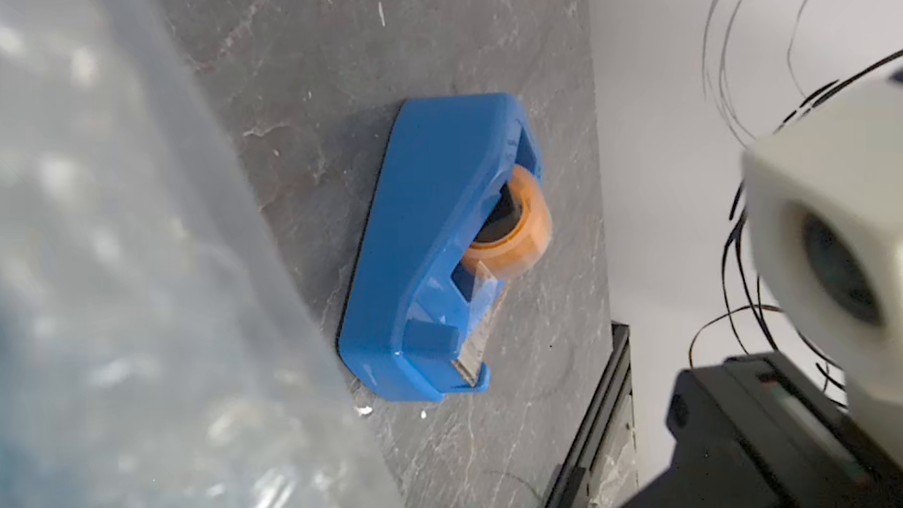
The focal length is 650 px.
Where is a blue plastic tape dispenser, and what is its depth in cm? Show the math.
Position in the image: (432, 242)
Edge pixels: (411, 402), (495, 94)
Size in pixels = sqrt((495 - 411)^2 + (402 - 94)^2) = 319 px
Physical size ≈ 11.8 cm
Depth = focal length * physical size / size in pixels = 650 * 11.8 / 319 = 24.0 cm
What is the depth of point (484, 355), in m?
0.37
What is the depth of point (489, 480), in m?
0.38
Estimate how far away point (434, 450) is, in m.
0.32
